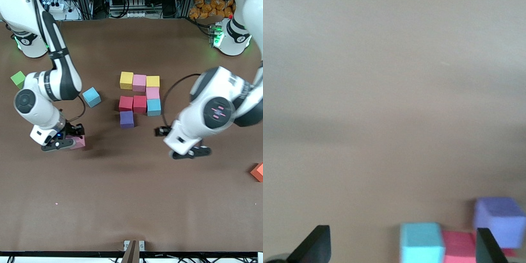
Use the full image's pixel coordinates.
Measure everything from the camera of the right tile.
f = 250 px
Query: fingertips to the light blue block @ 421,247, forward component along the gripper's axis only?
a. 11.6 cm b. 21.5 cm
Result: b.
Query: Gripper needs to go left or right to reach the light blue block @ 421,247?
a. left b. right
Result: b.
